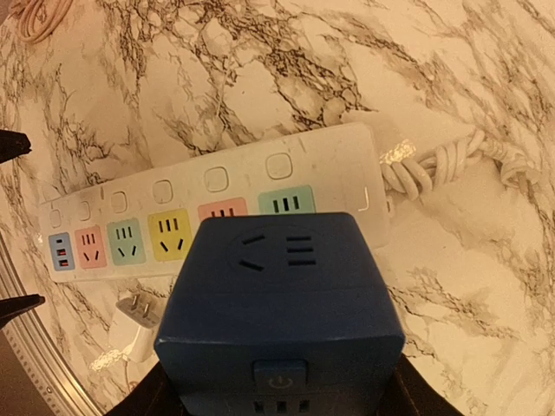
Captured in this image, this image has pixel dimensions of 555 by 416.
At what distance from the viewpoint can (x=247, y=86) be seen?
21.5 cm

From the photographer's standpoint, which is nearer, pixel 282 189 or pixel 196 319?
pixel 196 319

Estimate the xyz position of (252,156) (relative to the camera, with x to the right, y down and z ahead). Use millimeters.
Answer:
(-11, -31, 186)

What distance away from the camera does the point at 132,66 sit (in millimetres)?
236

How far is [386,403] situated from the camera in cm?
6.8

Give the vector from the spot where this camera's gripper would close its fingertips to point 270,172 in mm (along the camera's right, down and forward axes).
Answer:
(-1, -73, 90)

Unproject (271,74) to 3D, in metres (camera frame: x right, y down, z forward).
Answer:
(0.001, -0.098, 0.211)

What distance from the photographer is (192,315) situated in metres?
0.067

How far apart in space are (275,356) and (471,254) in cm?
19.5

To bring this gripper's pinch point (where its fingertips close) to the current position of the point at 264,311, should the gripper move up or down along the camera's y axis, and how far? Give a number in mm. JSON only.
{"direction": "up", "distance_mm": 27}

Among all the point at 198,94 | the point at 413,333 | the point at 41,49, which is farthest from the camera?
the point at 41,49

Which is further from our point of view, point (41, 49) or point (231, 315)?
point (41, 49)

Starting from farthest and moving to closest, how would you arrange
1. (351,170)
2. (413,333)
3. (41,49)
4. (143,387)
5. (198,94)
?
(41,49) > (198,94) > (413,333) > (351,170) > (143,387)

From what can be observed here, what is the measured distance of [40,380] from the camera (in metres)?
0.293

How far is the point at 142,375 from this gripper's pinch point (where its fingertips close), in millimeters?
234

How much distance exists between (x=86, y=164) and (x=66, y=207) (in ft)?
0.167

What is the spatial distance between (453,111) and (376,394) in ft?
0.653

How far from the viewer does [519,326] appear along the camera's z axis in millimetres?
178

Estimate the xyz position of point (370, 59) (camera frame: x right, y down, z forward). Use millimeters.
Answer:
(74, -109, 196)

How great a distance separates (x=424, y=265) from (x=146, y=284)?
0.227 m

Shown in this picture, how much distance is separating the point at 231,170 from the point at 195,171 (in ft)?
0.084

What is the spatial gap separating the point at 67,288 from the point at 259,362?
11.86 inches

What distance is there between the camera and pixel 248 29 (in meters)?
0.213

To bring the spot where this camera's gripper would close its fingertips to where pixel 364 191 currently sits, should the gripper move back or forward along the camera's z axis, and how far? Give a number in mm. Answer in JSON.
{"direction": "forward", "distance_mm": 79}

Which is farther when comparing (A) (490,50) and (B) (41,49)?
(B) (41,49)

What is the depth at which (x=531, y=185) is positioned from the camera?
17.3cm

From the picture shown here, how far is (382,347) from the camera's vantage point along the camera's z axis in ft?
0.198
